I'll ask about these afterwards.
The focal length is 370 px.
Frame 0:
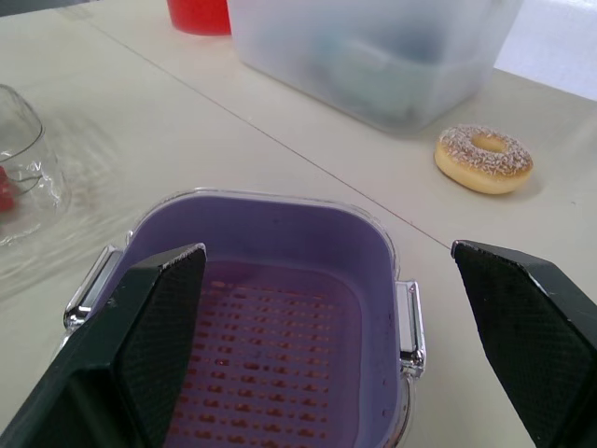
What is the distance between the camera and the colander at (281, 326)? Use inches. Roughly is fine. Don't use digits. nine inches
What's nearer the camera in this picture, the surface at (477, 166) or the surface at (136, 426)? the surface at (136, 426)
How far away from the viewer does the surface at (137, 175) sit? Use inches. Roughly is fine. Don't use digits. fourteen inches
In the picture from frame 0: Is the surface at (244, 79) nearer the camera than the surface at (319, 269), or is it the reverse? the surface at (319, 269)
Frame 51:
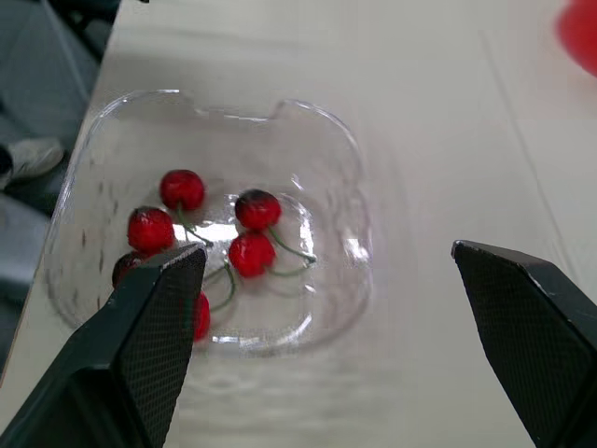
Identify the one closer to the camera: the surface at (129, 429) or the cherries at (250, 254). the surface at (129, 429)
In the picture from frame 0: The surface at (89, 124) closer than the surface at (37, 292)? nope
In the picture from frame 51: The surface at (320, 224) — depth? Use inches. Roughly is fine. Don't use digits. eleven inches
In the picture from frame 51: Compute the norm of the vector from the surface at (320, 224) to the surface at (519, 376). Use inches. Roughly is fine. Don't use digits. eight inches
